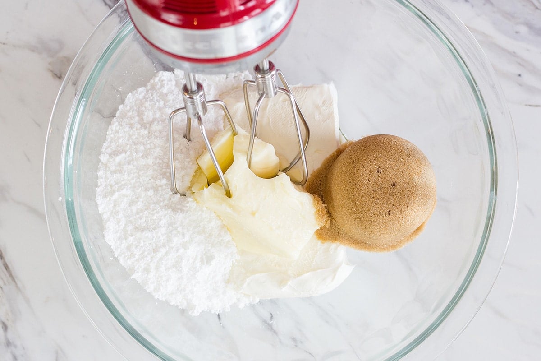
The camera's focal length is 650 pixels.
Straight-line distance, the brown sugar mound located at (375, 192) to the stainless steel beater located at (270, 92): 9cm.
The distance from the camera to the stainless steel beater located at (270, 92) is 33cm.
From the look of it, the powdered sugar mound located at (151, 206) is 39cm from the camera.
The distance of the cream cheese located at (280, 225) from the spot at (158, 277) is about 8cm.
From the viewpoint of this photo, the cream cheese located at (280, 225) is 38cm away.
The scene depth at the brown sugar mound located at (375, 192) is 37cm.
In camera coordinates, the spot at (281, 203) has a depth of 38cm.
In this image, the depth of the spot at (158, 277) is roughly 39cm.
